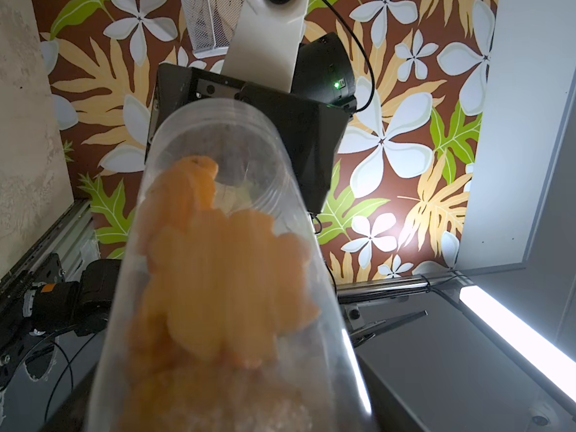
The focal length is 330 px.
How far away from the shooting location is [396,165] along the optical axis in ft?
2.754

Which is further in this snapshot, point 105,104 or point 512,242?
point 512,242

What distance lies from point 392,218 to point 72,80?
2.641 feet

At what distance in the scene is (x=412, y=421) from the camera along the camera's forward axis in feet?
0.254

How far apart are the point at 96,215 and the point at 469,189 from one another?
0.937m

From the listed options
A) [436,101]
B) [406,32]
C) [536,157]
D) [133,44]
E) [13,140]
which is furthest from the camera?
[536,157]

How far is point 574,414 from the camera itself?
26.09 inches

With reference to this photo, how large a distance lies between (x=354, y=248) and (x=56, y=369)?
69.3 centimetres

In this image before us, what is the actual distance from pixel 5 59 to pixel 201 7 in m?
0.328

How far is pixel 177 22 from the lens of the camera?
606mm

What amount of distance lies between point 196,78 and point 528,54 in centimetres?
92.2

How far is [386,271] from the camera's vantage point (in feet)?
3.120

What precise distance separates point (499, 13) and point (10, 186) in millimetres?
1001

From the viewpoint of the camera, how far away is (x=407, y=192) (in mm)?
876

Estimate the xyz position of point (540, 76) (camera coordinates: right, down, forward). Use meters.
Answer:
(0.589, -0.317, 0.881)

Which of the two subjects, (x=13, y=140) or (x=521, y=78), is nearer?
(x=13, y=140)

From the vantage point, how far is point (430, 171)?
0.871 meters

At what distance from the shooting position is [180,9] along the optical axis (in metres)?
0.600

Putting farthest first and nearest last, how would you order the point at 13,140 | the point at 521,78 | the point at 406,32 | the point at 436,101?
the point at 521,78
the point at 436,101
the point at 406,32
the point at 13,140

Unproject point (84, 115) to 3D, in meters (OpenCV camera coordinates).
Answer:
(-0.435, -0.200, 0.620)

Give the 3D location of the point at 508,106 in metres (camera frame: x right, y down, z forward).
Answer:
(0.519, -0.252, 0.881)

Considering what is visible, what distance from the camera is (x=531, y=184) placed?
101.9cm
